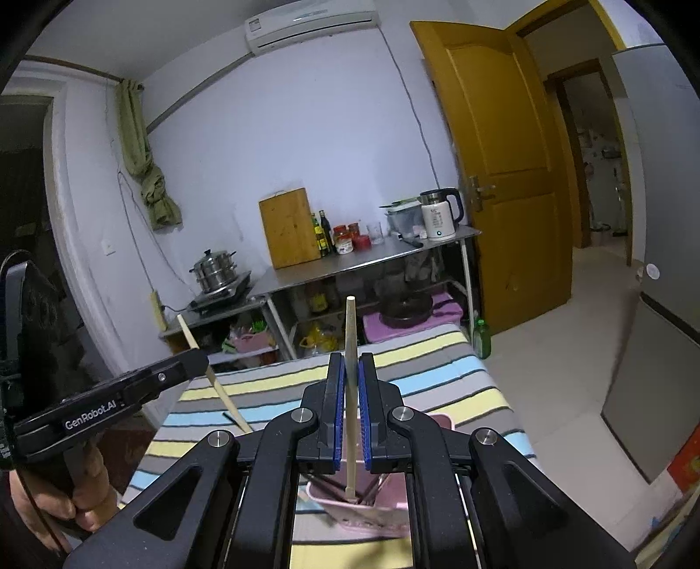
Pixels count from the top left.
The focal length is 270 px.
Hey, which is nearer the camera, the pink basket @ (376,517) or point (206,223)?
The pink basket @ (376,517)
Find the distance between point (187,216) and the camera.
1.53 metres
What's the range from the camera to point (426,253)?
1.54 metres
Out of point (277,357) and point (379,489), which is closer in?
Point (379,489)
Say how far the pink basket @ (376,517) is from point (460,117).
1.53 metres
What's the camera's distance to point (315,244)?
1.56 metres
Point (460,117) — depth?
1.08 metres
